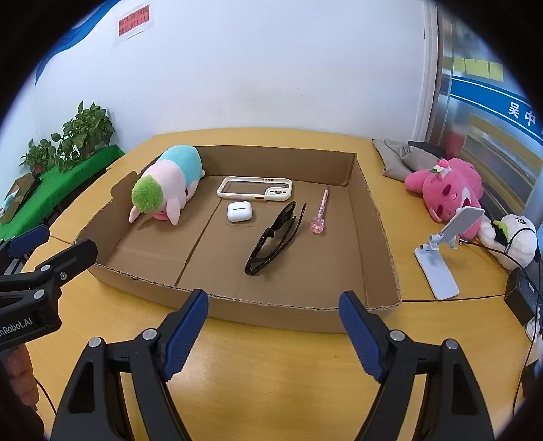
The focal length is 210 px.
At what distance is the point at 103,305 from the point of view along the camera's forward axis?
227mm

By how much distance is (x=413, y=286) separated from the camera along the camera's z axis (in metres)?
0.258

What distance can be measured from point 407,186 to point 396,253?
248mm

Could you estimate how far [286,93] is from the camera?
717 millimetres

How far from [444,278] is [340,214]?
0.226 m

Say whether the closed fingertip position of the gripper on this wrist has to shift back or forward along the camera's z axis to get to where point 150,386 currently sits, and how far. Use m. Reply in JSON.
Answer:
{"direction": "back", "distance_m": 0.084}

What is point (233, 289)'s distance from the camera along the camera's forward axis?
26.1 cm

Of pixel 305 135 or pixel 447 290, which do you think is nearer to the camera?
pixel 447 290

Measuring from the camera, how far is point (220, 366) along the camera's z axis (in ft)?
0.623

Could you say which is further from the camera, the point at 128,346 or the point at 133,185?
the point at 133,185

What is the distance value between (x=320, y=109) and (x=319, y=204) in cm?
59.1

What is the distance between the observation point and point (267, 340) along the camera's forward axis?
215 millimetres

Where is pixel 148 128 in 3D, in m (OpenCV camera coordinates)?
(-0.679, -0.583, 0.875)

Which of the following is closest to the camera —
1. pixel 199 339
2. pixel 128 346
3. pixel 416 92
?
pixel 128 346

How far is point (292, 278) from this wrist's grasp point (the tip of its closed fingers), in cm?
14.8

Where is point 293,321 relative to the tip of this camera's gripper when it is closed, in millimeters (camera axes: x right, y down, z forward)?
(18, 47, 61)

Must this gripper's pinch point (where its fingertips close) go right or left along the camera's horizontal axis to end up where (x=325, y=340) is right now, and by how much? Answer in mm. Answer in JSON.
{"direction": "right", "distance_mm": 58}

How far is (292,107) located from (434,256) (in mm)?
768

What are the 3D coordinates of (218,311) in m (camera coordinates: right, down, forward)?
(-0.056, 0.077, 0.199)

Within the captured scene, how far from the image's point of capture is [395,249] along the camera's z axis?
315mm

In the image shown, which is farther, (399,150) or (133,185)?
(399,150)

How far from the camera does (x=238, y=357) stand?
0.200m

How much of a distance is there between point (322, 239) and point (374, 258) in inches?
3.93

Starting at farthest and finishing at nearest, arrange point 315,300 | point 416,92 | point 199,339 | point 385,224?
point 416,92, point 385,224, point 315,300, point 199,339

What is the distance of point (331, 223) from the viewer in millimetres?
354

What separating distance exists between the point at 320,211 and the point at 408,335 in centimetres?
25.2

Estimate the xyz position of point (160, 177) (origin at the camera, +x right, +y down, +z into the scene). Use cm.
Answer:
(-18.7, -9.6, 29.9)
